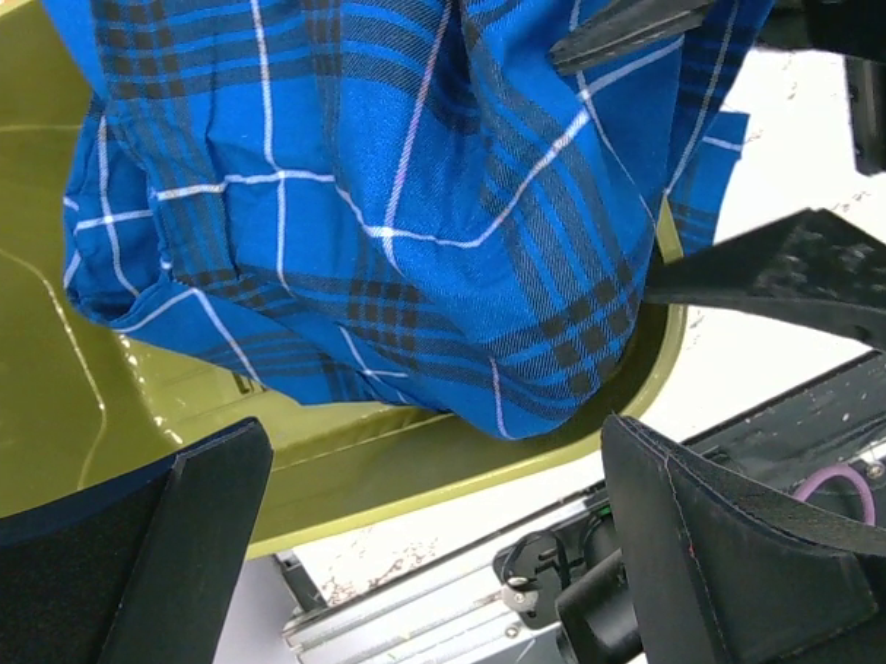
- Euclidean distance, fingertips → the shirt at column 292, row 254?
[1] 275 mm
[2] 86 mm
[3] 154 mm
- [3]
